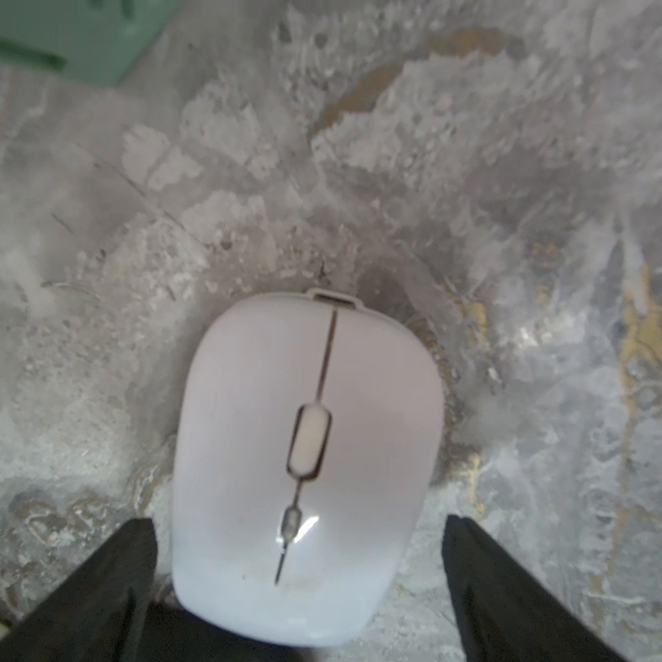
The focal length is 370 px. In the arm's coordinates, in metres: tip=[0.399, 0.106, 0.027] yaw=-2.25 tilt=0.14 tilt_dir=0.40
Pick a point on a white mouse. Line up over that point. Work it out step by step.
White mouse: at (304, 471)
Going straight down, the gripper lands at: (304, 537)
Error right in the picture ≈ 0.002 m
Error up in the picture ≈ 0.028 m
Picture right, in the arm's axes = (cos(yaw), sin(yaw)) = (cos(-2.25), sin(-2.25)) = (-0.628, -0.778)
Picture up, in the arm's axes = (-sin(yaw), cos(yaw)) = (0.778, -0.628)
Move = error right · picture right + error up · picture up = 0.002 · (-0.628, -0.778) + 0.028 · (0.778, -0.628) = (0.021, -0.019) m
Goal = tip + move = (0.399, 0.106) + (0.021, -0.019) = (0.420, 0.087) m
Length of the move = √(0.021² + (-0.019)²) = 0.028 m
Lined up before the move (within 0.02 m)? 0.028 ≥ 0.02, so no
